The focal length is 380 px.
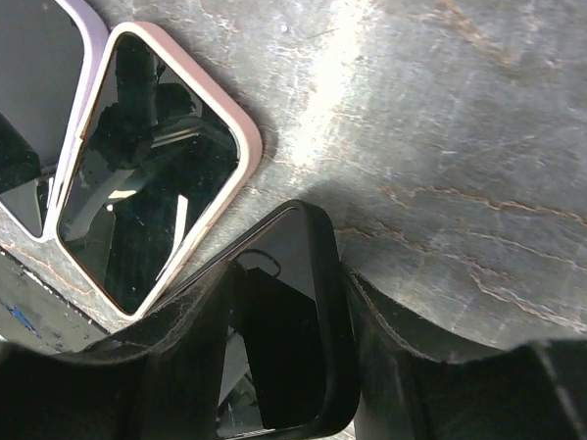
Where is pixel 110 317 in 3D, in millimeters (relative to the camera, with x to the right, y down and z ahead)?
(-123, 66, 254)

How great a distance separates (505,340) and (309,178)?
0.291ft

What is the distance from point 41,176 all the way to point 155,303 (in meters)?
0.09

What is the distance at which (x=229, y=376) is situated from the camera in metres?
0.15

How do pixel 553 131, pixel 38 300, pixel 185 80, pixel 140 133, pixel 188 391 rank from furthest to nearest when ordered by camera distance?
pixel 38 300 > pixel 140 133 > pixel 185 80 > pixel 553 131 > pixel 188 391

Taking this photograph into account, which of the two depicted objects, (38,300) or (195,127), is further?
(38,300)

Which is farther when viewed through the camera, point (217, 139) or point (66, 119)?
point (66, 119)

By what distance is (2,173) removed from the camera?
0.22 metres

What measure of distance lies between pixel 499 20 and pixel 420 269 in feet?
0.26

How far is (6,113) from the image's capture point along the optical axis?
197 millimetres

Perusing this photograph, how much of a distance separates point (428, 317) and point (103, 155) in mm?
155

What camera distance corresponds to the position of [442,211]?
0.12m

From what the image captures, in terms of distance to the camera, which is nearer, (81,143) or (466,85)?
(466,85)

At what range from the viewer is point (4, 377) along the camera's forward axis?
3.4 cm

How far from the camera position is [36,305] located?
0.977ft

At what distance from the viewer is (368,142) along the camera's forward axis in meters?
0.13

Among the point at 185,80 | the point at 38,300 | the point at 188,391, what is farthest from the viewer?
the point at 38,300

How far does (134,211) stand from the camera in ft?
0.59

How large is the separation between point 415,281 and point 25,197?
8.64 inches

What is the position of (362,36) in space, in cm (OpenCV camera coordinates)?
(2.1, -5.5, 11.5)

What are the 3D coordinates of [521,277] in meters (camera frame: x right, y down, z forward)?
(0.072, 0.018, 0.121)

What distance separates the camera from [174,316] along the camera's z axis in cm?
9.3

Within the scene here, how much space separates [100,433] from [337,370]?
0.07m
